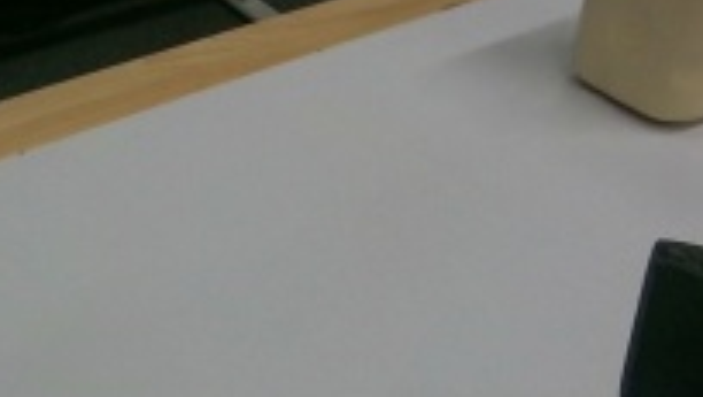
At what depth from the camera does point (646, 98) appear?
1.394 ft

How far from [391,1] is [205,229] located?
31.8 cm

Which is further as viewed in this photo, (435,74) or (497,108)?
(435,74)

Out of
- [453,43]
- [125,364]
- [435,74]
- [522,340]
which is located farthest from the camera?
[453,43]

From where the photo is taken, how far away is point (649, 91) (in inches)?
16.63

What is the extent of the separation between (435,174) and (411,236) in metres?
0.051

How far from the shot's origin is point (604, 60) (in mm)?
436

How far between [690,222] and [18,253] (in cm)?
30.6

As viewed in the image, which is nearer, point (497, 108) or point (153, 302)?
point (153, 302)

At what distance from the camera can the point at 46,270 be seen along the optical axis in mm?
314

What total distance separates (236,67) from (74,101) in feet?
0.366

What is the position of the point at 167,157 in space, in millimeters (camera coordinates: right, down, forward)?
(-97, -22, 388)

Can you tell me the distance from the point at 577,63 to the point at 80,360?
0.322m

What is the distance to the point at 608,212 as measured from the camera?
1.216 feet

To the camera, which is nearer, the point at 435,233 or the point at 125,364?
the point at 125,364

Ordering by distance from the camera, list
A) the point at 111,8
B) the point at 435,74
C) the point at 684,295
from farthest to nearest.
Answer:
the point at 111,8, the point at 435,74, the point at 684,295

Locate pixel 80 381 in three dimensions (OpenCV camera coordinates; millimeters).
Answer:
(-102, 69, 268)

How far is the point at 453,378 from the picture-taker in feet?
0.936

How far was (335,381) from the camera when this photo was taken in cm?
27.9

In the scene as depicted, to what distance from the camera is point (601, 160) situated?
40.5cm

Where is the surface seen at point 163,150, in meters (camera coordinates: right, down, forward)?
(-0.101, -0.026, 0.393)

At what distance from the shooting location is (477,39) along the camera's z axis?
508 mm
